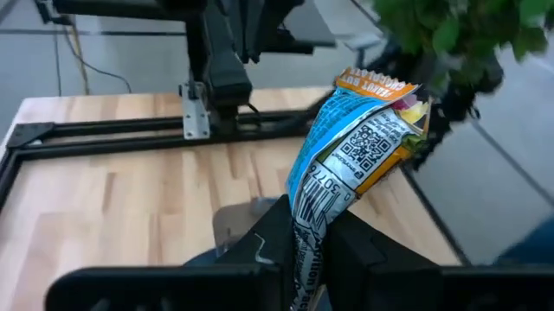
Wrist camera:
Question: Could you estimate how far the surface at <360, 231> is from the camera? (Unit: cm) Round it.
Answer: I'd estimate 7 cm.

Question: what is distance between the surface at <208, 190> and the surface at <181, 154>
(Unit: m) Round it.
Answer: Approximately 0.10 m.

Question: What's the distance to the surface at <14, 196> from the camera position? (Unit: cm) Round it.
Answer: Around 45 cm.

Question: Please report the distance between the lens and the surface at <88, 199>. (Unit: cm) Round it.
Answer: About 46 cm from the camera.

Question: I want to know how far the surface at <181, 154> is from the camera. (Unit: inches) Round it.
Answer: The camera is 22 in from the surface at <181, 154>.

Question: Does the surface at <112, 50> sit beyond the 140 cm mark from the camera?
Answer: Yes.

